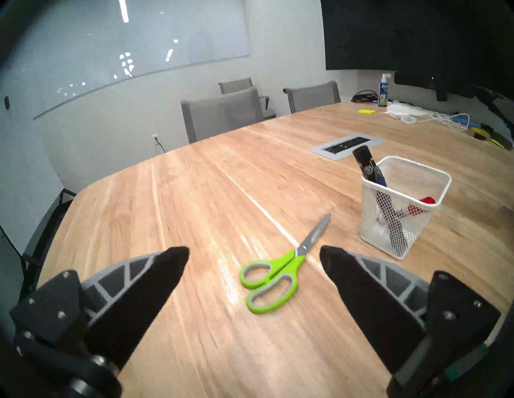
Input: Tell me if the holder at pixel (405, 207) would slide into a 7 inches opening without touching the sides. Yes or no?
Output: yes
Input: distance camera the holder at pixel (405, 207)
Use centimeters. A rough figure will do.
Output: 20 centimeters
